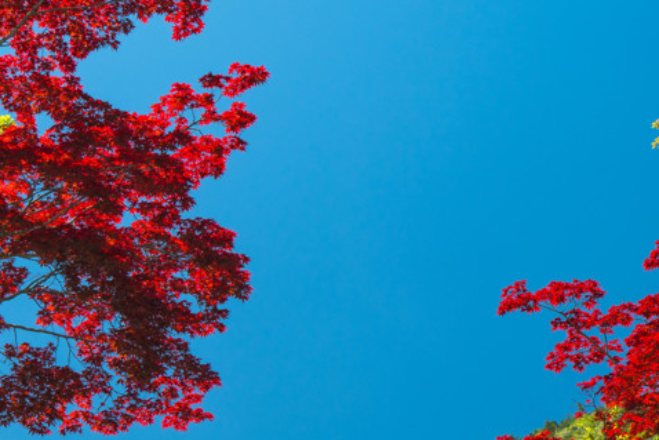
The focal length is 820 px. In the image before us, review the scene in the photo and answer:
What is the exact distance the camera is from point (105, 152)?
7545mm

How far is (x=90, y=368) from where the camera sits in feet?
29.8

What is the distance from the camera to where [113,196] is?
304 inches

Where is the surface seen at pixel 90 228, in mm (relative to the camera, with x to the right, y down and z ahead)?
(-2276, 79, 7559)

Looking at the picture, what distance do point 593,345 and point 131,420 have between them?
6.82 meters

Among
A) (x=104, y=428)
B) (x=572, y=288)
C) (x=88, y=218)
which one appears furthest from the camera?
(x=572, y=288)

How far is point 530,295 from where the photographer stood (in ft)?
40.3

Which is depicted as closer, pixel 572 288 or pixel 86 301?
pixel 86 301

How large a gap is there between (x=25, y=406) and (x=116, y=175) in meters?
3.02

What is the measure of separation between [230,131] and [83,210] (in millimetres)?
1975

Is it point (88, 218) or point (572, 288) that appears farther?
point (572, 288)

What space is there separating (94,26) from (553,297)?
757cm

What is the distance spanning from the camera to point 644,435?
13697 mm

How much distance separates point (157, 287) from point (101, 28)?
278 cm

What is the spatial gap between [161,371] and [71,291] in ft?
4.93

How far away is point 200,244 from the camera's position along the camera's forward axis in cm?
850

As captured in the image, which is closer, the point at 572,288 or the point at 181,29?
the point at 181,29

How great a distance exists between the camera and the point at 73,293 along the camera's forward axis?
805 centimetres

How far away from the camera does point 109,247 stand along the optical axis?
777 centimetres

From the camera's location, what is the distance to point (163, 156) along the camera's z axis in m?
7.89

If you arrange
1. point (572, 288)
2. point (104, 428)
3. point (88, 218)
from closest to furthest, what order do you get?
point (88, 218) → point (104, 428) → point (572, 288)

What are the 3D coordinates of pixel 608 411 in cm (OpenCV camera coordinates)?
(451, 310, 1433)

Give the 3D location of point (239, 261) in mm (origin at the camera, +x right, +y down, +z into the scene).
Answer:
(-986, 436, 8752)
